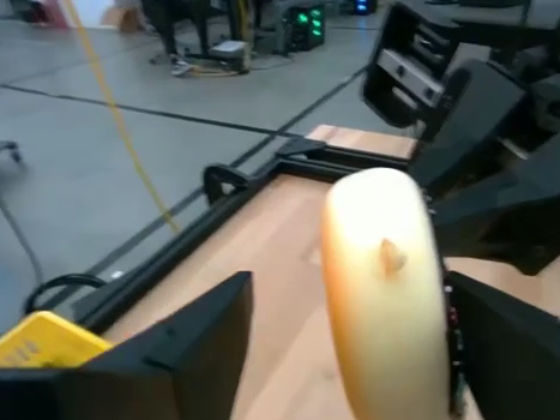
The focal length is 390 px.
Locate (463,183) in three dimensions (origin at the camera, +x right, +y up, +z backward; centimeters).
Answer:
(6.8, 1.0, -13.9)

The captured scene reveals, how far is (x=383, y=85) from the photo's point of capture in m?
0.204

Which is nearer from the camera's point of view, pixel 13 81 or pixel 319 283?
pixel 319 283

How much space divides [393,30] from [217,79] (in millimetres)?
3893

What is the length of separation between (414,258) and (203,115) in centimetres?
315.2

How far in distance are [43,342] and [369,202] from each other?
31.2cm

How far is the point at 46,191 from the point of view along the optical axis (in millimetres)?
2307

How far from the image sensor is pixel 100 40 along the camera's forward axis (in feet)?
17.820

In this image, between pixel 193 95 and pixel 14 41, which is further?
pixel 14 41

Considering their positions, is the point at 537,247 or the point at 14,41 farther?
the point at 14,41

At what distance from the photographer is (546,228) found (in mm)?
134

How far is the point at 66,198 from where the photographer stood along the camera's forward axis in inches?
87.43

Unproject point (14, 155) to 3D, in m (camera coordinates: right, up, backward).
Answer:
(-1.754, 0.361, -2.704)

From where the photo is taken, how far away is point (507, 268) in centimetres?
36.8

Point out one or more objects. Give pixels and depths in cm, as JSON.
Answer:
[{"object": "doughnut", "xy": [384, 285], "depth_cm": 8.5}]

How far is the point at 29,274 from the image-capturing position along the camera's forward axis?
1732 mm

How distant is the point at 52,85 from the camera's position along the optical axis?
394.2cm

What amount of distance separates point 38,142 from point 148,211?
1474 mm
